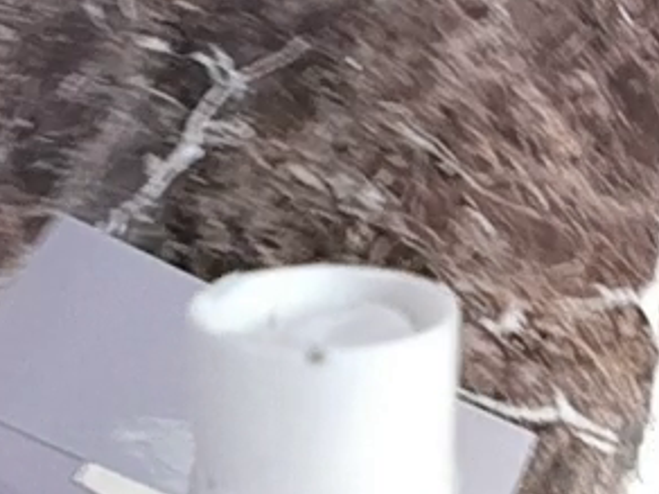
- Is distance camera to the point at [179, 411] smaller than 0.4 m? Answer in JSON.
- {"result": true}
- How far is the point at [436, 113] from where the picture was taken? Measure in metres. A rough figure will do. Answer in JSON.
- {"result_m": 0.36}
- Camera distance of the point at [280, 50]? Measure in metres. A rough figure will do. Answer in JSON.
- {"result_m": 0.38}
